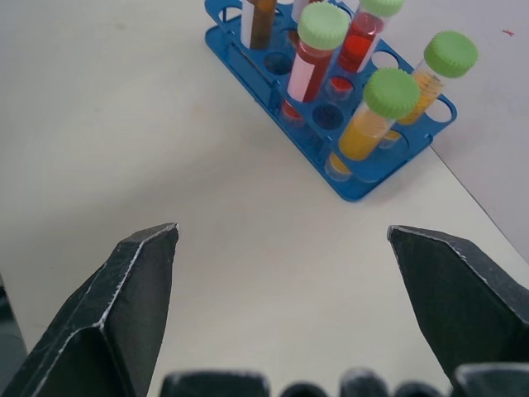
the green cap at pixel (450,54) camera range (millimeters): 221
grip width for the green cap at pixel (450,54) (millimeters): 33
